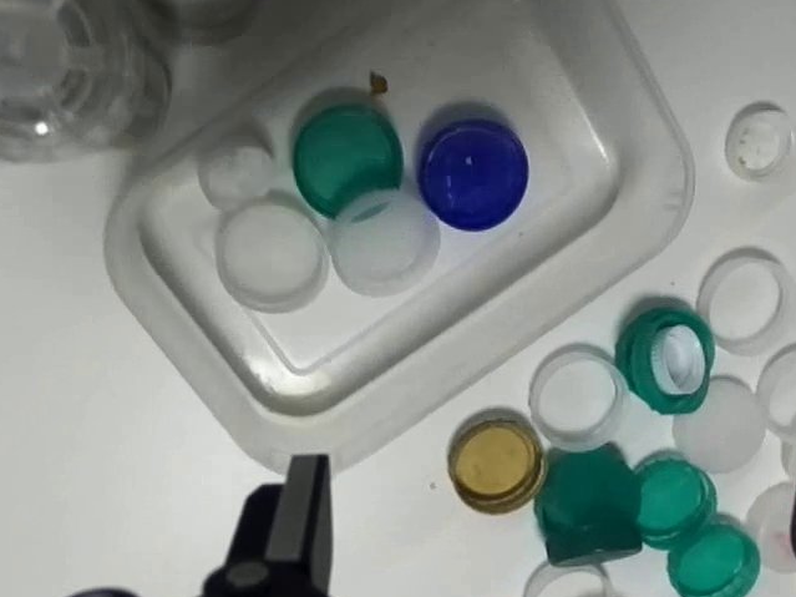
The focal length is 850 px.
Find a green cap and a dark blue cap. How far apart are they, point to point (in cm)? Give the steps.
Green cap: at (713, 563), depth ≈ 38.9 cm
Dark blue cap: at (475, 156), depth ≈ 31.3 cm
Gap across the image ≈ 20.2 cm
Depth gap = 38.9 - 31.3 = 7.6 cm
Straight-line distance = sqrt(gap across the image^2 + depth gap^2) = sqrt(20.2^2 + 7.6^2) = 21.6 cm
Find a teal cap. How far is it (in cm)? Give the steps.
Position in the image: (674, 482)
Opposite edges: (640, 502), (716, 501)
Size in pixels = sqrt((716 - 640)^2 + (502 - 501)^2) = 76 px
Real size ≈ 3.4 cm
Distance from the camera = focal length * real size / size in pixels = 850 * 3.4 / 76 = 38.0 cm
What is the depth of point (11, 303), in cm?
30.8
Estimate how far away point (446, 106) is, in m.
0.317
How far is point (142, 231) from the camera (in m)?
0.309
